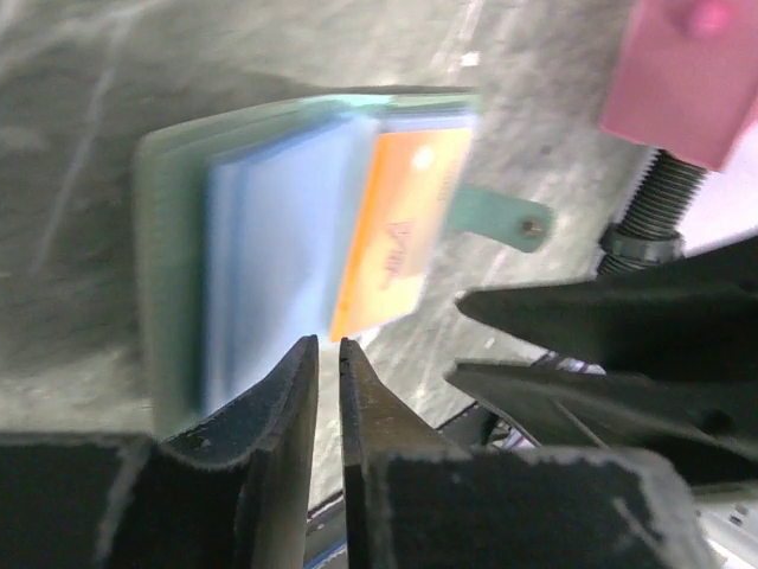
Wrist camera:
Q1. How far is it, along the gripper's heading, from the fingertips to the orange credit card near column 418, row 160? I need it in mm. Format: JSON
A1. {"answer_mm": 69}

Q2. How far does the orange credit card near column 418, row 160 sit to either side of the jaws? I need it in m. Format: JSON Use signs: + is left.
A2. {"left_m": -0.030}

